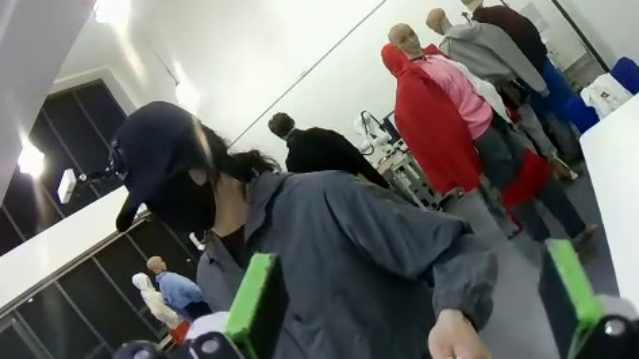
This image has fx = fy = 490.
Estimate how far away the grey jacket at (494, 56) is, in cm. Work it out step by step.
Actual size: about 77.6 cm
Endpoints: (452, 27), (545, 91)
Size in the image = sqrt((545 - 452)^2 + (91 - 27)^2) = 113 px
Depth = focal length * actual size / size in the image = 490 * 77.6 / 113 = 336.5 cm
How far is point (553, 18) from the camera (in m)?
4.289
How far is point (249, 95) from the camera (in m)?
5.321
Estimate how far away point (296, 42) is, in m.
4.984
